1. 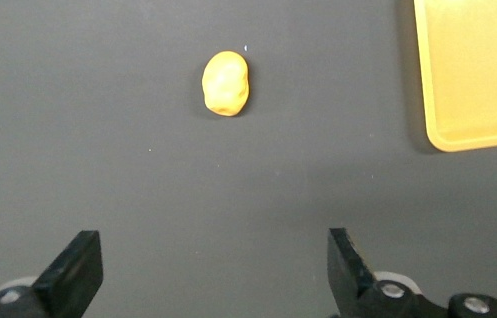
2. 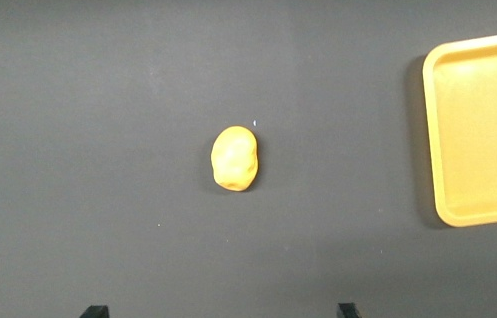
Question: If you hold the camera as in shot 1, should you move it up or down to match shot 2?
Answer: Up.

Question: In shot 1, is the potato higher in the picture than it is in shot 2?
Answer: Yes.

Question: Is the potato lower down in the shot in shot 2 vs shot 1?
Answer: Yes.

